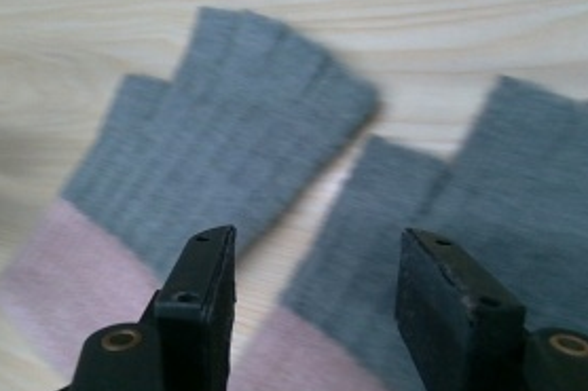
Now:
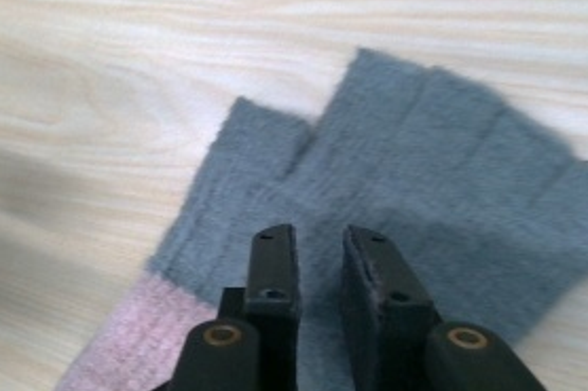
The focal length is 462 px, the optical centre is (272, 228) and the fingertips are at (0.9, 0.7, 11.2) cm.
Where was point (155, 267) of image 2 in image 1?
[68, 197]
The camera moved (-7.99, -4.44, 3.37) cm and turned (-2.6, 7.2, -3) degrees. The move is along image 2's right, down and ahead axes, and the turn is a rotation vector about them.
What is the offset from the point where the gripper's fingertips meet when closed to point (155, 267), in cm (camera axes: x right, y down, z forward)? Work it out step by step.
Same point in image 1: (68, 197)
Lens distortion: small
Corrected for the turn = (68, 197) rotated by (2.6, -7.2, 3) degrees = (-4, 160)
Shift in x = -4 - 155 = -159 px
Pixels from centre = -4 - 272 = -276 px
Depth = (focal length * move right - pixels from centre * move ahead) / shift = (462 * (-7.99) - (-276) * 3.37) / (-159) = (-3691.38 - (-930.12)) / (-159) = -2761.26 / (-159) = 17.4 cm
Right of the camera = (x - centre x) * depth / focal length = (155 - 272) * 17.4 / 462 = -4.4 cm
Down from the camera = (y - centre y) * depth / focal length = (267 - 228) * 17.4 / 462 = 1.5 cm
From the fingertips = (right, down, depth) - fingertips = (-4.4, 1.5, 17.4) - (0.9, 0.7, 11.2) = (-5.3, 0.8, 6.2) cm
Would closing now pinch that exact spot? no
